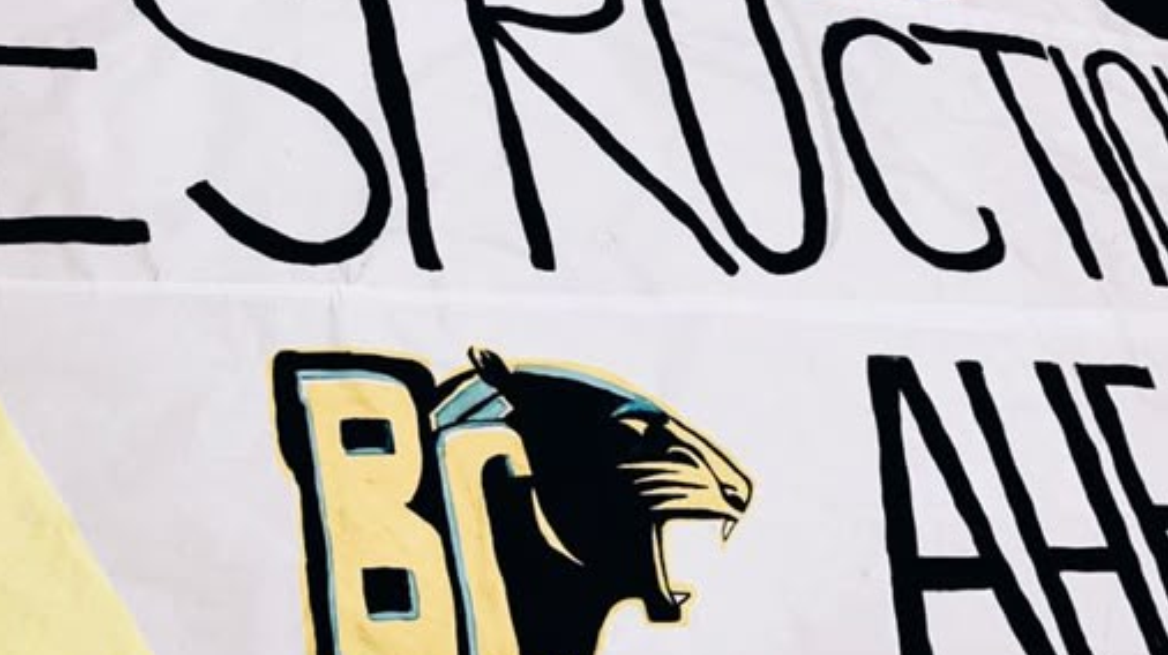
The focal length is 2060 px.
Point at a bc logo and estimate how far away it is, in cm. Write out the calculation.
Position in the image: (481, 536)
Edges: (305, 568), (749, 480)
Size in the image = sqrt((749 - 305)**2 + (568 - 480)**2) = 453 px
Actual size ~ 61.6 cm
Depth = focal length * actual size / size in the image = 2060 * 61.6 / 453 = 280.1 cm
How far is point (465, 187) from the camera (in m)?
3.118
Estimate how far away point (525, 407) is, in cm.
293.3
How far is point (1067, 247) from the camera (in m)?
3.620
